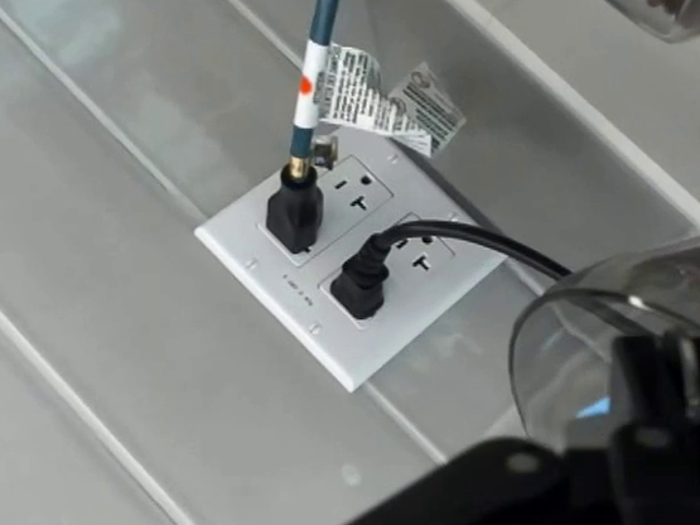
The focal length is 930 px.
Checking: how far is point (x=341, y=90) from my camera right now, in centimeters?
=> 40.8
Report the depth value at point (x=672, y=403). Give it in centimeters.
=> 13.7
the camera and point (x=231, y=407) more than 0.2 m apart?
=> Yes
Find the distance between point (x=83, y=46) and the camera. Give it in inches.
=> 21.1
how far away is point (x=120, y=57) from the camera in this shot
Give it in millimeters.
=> 533
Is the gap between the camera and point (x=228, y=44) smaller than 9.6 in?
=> No
